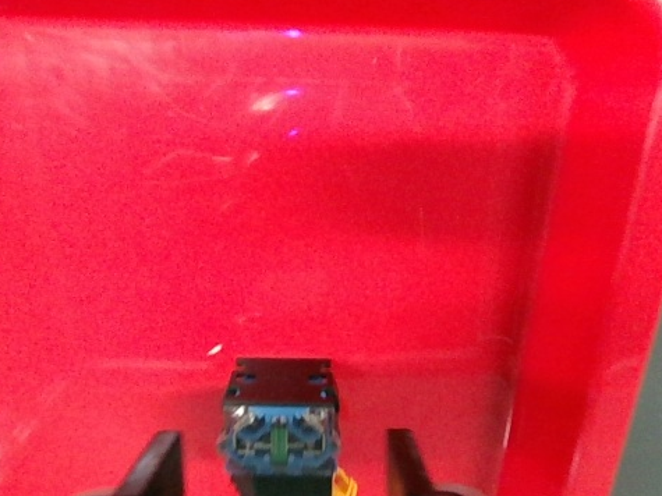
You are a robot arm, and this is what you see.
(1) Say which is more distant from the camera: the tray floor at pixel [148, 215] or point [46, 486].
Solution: point [46, 486]
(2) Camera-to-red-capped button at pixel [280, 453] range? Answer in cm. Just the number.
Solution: 15.7
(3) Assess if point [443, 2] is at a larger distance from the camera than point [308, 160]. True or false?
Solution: False
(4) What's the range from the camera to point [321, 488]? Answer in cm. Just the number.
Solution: 16.1
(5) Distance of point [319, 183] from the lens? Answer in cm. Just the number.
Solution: 16.3
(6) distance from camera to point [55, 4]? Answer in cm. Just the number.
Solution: 14.0
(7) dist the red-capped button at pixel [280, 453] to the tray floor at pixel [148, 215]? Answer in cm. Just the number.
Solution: 8.2
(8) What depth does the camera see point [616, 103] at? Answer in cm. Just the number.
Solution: 14.2
